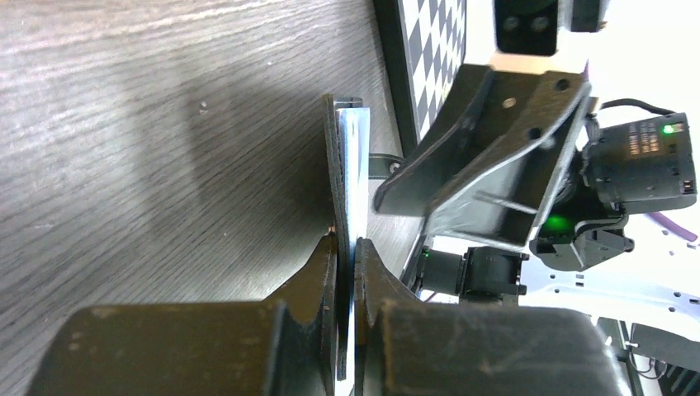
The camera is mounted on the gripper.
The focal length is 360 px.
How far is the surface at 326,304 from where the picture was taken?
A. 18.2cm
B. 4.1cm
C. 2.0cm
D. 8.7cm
D
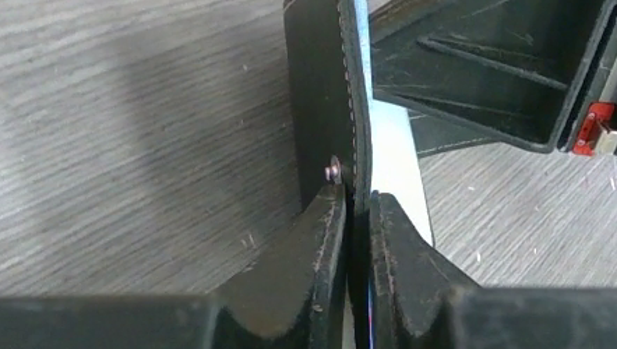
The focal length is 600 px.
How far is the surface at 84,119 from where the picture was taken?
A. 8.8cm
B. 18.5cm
B
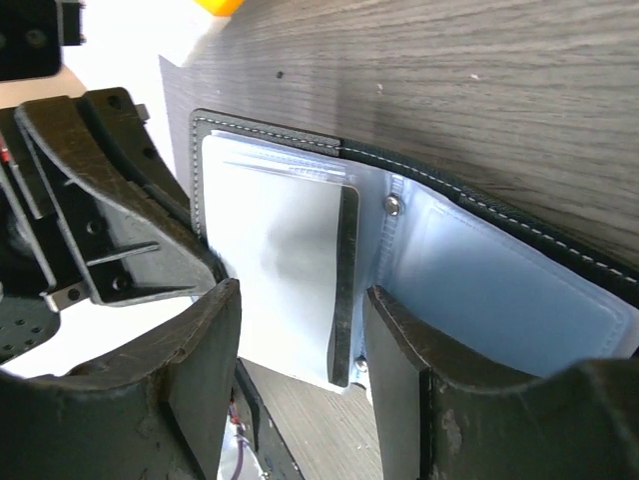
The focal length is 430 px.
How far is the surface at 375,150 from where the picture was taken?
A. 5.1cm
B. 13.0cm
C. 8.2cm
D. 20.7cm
B
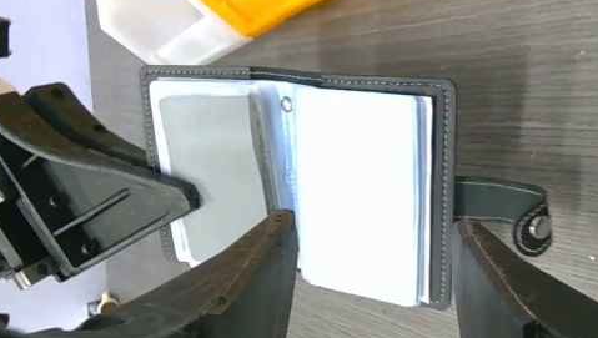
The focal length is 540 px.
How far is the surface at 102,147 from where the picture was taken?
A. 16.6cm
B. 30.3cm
B
